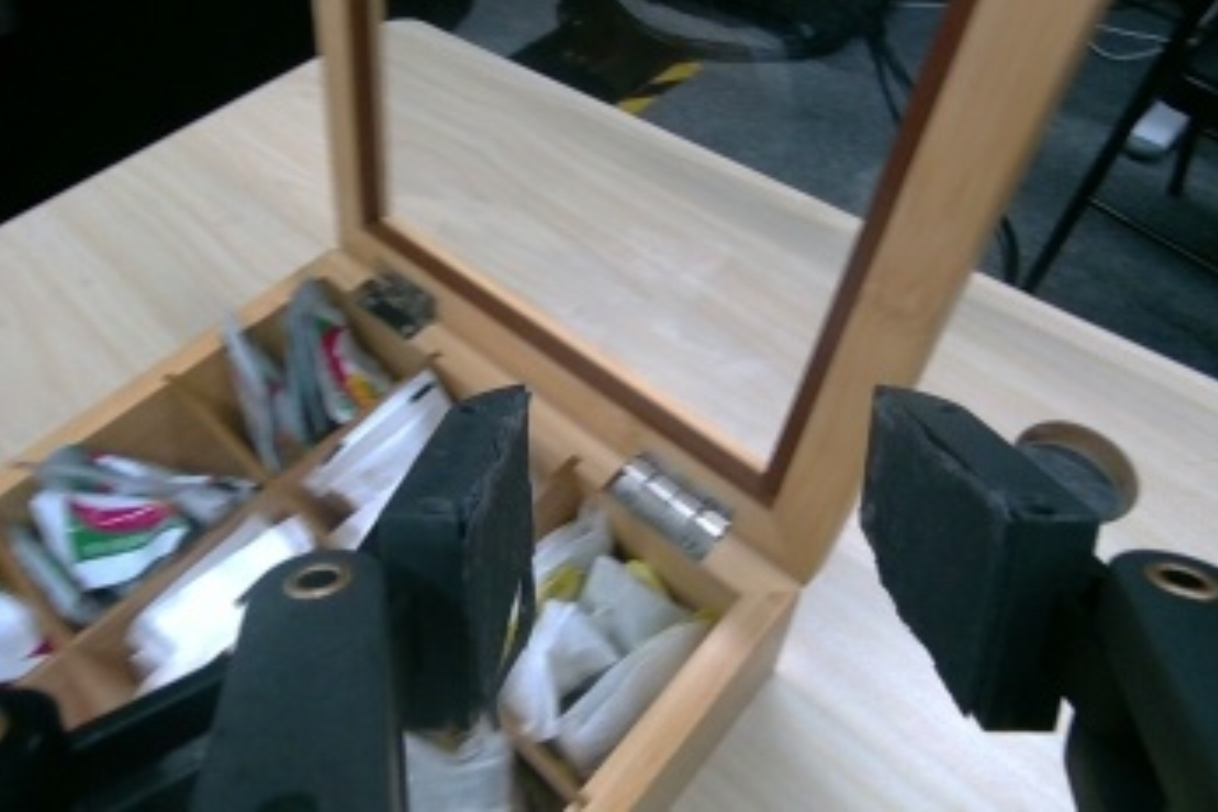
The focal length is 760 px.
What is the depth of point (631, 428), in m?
0.24
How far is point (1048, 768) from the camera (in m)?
0.25
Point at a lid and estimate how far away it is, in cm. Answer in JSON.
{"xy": [722, 309], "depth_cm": 21.0}
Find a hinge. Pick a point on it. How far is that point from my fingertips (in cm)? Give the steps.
Where the fingertips would meet: at (692, 435), depth ~ 11.2 cm
Hinge: at (666, 502), depth ~ 23.5 cm
Forward = object depth - fingertip depth = 23.5 - 11.2 = 12.3 cm
Right of the fingertips ~ 0.2 cm
Down from the fingertips ~ 2.8 cm
Distance = sqrt(forward**2 + right**2 + down**2) = sqrt(12.3**2 + 0.2**2 + 2.8**2) = 12.6 cm
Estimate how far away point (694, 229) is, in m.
0.21
